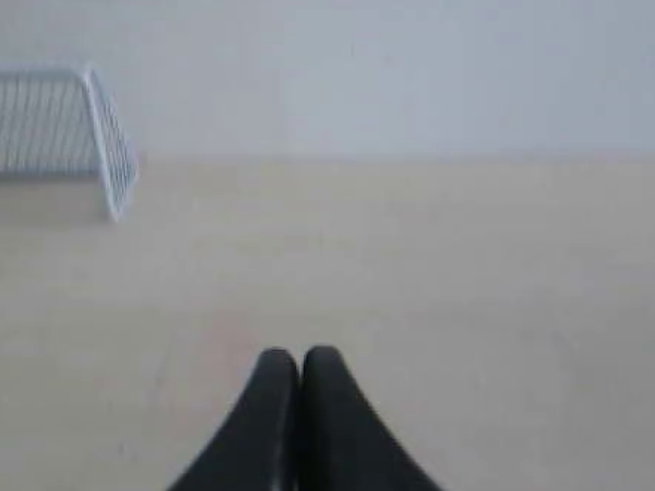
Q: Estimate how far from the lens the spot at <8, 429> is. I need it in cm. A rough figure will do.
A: I'd say 41 cm.
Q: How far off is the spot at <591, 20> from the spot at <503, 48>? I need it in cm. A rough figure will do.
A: About 7 cm apart.
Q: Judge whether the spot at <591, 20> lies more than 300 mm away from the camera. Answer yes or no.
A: yes
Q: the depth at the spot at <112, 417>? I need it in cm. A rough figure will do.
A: 41 cm, roughly.
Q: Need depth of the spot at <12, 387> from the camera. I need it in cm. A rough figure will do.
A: Close to 44 cm.
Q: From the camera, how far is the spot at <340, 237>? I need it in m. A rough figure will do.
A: Looks like 0.57 m.
